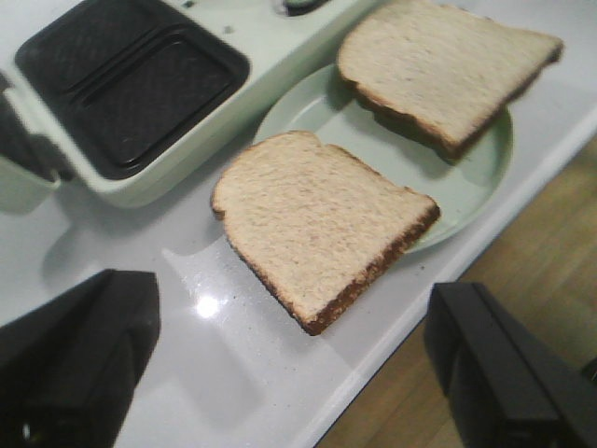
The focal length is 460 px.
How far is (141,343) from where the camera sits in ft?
0.303

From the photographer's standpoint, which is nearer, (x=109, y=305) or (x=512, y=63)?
(x=109, y=305)

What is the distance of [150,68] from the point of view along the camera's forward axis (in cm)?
38.5

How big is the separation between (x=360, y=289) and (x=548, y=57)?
0.649 feet

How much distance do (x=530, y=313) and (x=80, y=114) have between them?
0.961 metres

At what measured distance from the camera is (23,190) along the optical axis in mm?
268

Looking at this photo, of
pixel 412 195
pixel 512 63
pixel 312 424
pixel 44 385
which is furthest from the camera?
pixel 512 63

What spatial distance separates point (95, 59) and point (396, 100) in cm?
26.9

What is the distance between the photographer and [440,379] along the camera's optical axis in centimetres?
10.0

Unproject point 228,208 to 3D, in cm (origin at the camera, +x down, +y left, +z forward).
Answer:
(0.4, 4.9, 31.2)

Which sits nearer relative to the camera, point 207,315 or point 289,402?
point 289,402

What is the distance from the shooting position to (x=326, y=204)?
0.304 meters

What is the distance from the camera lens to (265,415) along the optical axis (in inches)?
10.65

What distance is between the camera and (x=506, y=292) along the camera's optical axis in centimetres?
102.3

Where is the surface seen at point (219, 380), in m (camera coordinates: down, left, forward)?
(0.111, 0.050, 0.289)

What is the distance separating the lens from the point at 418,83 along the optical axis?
0.326 m

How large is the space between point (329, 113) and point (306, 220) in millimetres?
116

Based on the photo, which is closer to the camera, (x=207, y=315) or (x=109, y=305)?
(x=109, y=305)

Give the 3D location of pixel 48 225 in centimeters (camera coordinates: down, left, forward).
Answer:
(1.9, 21.8, 40.0)

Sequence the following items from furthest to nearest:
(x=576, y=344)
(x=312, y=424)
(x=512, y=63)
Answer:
(x=576, y=344)
(x=512, y=63)
(x=312, y=424)

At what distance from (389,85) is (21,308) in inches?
13.00

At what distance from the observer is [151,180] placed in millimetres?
326

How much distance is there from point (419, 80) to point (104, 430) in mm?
305
